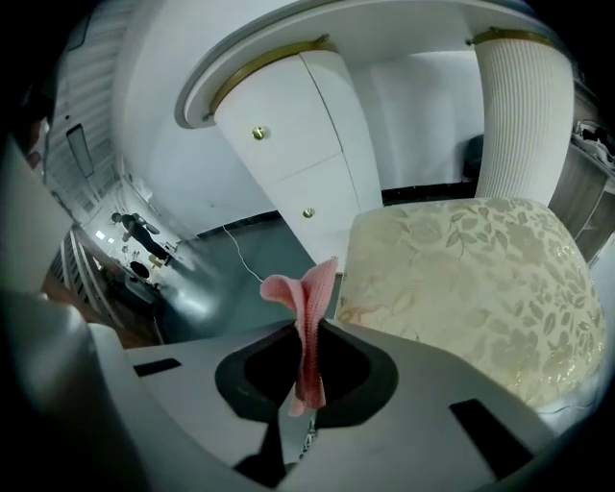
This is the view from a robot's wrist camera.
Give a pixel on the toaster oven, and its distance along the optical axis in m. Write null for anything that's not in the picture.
null
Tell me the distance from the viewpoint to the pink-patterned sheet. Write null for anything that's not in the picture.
null
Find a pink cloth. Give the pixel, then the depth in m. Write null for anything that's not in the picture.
(304, 287), 0.104 m
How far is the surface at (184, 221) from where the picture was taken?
I'd estimate 1.860 m.
